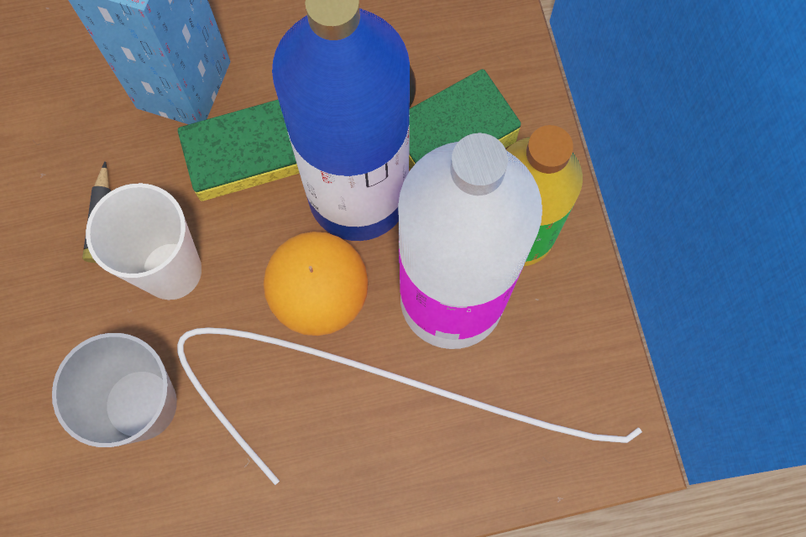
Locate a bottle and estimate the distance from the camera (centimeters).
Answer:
(463, 238), 55.3 centimeters

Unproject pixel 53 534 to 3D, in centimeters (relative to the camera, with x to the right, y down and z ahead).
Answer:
(-27.7, 21.0, 76.1)

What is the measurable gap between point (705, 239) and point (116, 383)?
0.735m

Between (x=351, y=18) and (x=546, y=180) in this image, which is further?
(x=546, y=180)

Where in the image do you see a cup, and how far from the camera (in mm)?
(144, 241), 797 mm

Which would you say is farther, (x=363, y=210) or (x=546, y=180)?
(x=363, y=210)

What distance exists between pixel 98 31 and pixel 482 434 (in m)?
0.433

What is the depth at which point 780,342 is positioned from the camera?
103.5cm

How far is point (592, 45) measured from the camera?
1463 mm

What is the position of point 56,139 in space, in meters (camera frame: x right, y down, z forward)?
(-0.307, -0.114, 0.851)

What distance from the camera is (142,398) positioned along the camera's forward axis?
785 millimetres

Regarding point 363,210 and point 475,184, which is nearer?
point 475,184

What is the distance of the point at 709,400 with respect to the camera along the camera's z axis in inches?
50.88

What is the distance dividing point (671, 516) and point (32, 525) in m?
0.997

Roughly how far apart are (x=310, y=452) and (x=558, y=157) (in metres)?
0.317

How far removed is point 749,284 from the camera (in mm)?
1082

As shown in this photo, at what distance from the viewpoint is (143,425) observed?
779mm

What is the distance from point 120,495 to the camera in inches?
30.26

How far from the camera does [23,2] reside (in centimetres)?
88.7
